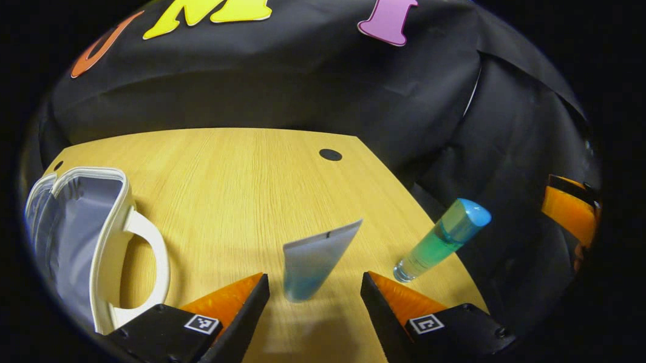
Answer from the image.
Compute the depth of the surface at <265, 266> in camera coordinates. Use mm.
roughly 186 mm
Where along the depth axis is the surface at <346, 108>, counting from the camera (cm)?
roughly 49.7 cm
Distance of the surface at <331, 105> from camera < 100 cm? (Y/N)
Y
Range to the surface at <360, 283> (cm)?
roughly 19.3 cm
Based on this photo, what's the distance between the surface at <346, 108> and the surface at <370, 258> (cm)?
roughly 43.8 cm
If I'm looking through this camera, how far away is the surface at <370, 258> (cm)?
roughly 22.8 cm
